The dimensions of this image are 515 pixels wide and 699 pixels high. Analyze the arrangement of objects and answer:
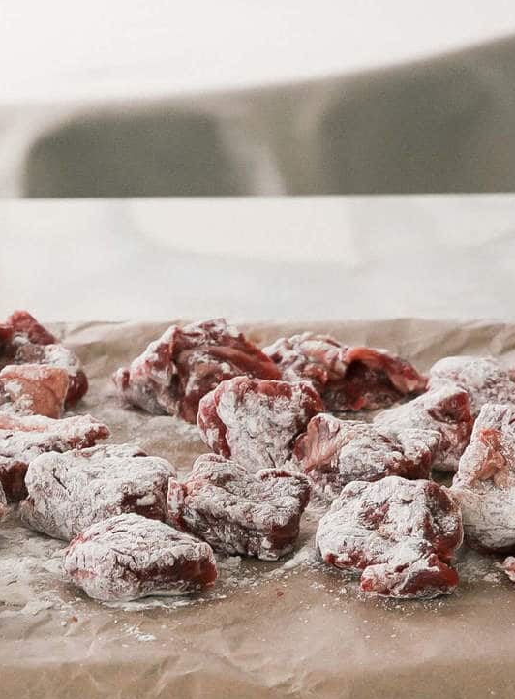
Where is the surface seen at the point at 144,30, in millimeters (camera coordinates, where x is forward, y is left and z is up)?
(1836, 118, 334)

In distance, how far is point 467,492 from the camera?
2.72ft

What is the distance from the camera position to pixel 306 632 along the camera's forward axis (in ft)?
2.45

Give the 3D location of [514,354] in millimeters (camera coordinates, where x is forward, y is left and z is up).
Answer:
(1079, -158, -3)

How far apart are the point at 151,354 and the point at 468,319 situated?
0.26 meters

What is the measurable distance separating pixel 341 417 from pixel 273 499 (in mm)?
170

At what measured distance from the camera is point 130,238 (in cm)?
132

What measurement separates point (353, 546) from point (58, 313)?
45 centimetres

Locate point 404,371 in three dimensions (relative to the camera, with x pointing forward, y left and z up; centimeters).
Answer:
(99, -8, -1)

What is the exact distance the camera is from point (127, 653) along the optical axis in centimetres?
73

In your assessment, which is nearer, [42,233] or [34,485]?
[34,485]

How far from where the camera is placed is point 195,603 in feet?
2.54

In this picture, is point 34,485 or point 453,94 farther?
point 453,94

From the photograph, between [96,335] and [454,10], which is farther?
[454,10]

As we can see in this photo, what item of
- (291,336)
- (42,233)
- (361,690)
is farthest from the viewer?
(42,233)

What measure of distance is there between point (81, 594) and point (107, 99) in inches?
36.0

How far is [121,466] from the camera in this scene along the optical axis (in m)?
0.85

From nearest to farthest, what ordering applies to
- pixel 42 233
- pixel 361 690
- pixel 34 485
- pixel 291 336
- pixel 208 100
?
pixel 361 690 → pixel 34 485 → pixel 291 336 → pixel 42 233 → pixel 208 100

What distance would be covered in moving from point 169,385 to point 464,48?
0.90m

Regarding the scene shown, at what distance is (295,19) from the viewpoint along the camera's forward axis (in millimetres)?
1866

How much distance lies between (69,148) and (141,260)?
1.25 feet

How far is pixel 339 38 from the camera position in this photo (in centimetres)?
180

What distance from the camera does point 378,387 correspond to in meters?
0.99
